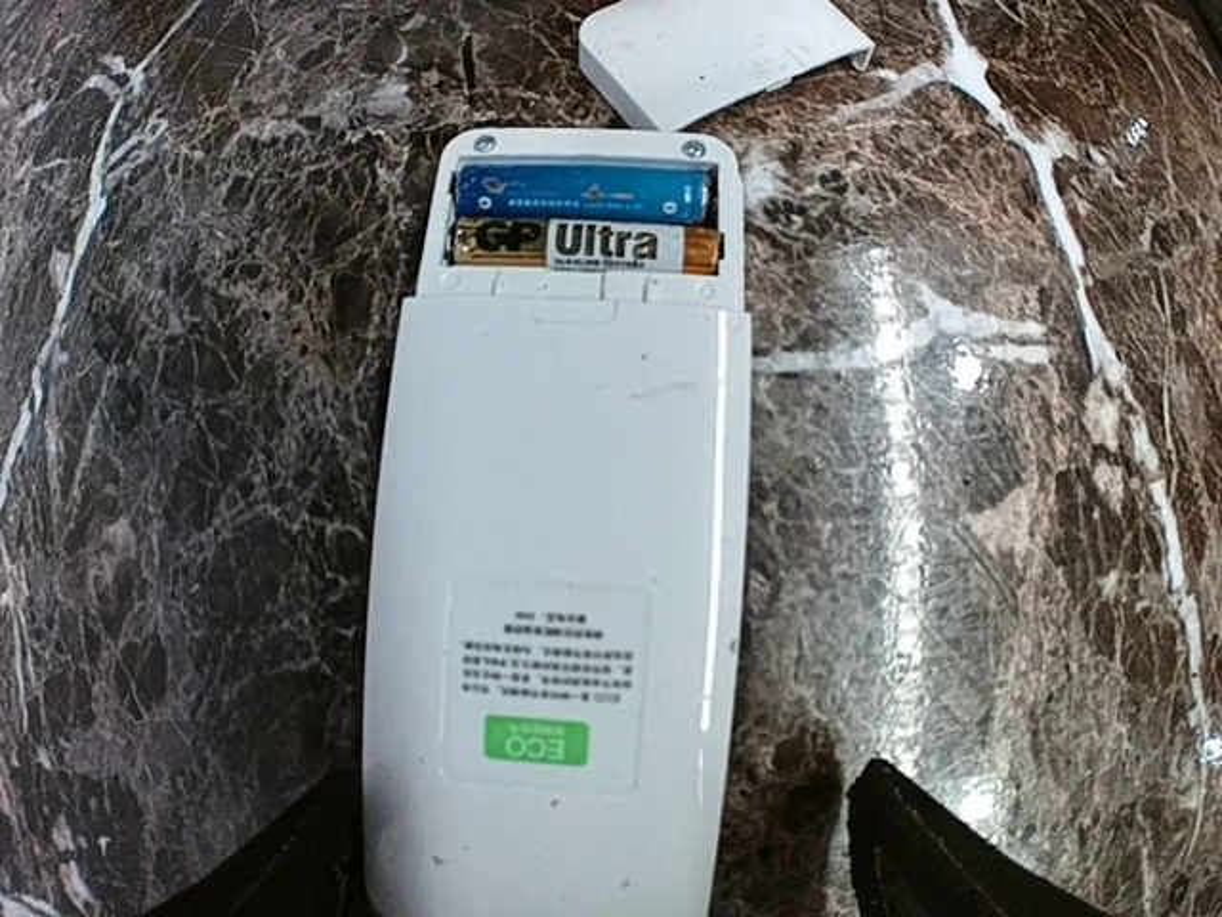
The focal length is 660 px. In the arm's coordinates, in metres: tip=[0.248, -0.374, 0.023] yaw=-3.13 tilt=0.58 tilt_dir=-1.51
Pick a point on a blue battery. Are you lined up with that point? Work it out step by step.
Blue battery: at (493, 190)
Going straight down, the gripper lands at: (610, 808)
Error right in the image ≈ -0.017 m
Error up in the image ≈ 0.100 m
Image right, in the arm's axes = (cos(yaw), sin(yaw)) = (cos(-3.13), sin(-3.13)) = (-1.000, -0.012)
Image up, in the arm's axes = (-sin(yaw), cos(yaw)) = (0.012, -1.000)
Move = error right × image right + error up × image up = -0.017 × (-1.000, -0.012) + 0.100 × (0.012, -1.000) = (0.018, -0.100) m
Target = tip + move = (0.248, -0.374) + (0.018, -0.100) = (0.266, -0.474) m
Distance to move = √(0.018² + (-0.100)²) = 0.102 m
Lined up (within 0.02 m)? 0.102 ≥ 0.02, so no
